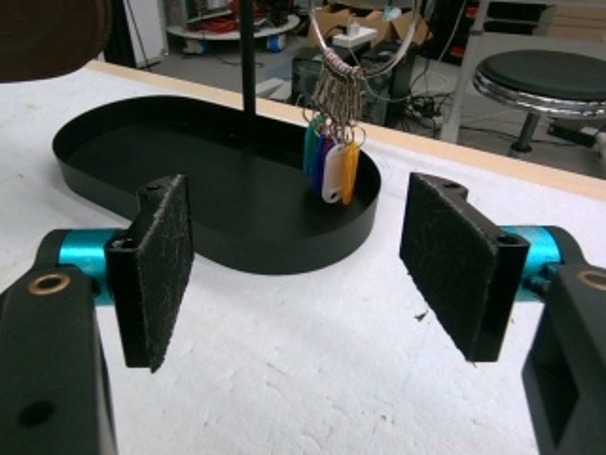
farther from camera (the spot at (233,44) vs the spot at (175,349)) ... The spot at (233,44)
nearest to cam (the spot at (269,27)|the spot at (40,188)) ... The spot at (40,188)
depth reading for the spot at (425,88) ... 2.3 m
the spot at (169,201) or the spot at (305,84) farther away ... The spot at (305,84)
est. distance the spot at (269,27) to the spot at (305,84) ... 1.4 m
